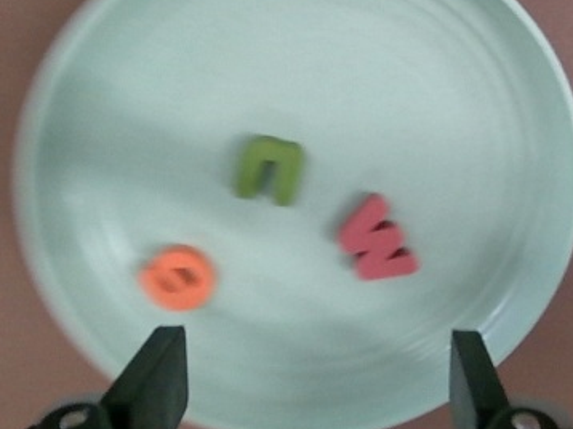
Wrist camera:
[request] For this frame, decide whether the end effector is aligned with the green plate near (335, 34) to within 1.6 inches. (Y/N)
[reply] N
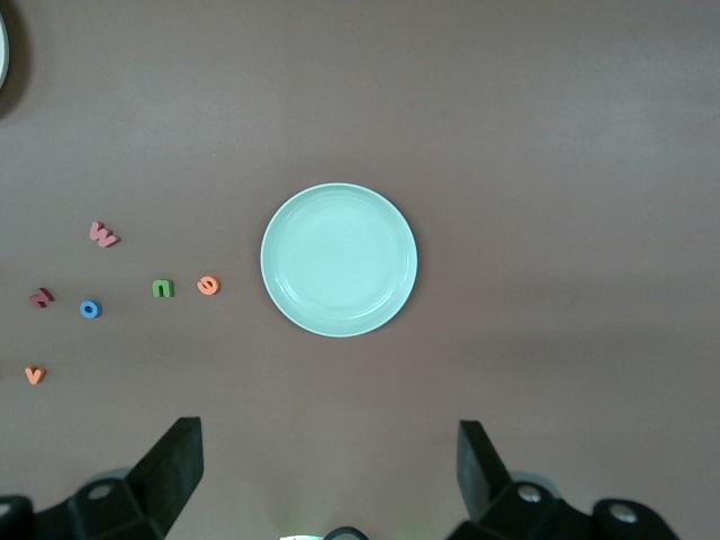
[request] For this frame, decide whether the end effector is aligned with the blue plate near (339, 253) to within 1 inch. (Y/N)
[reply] N
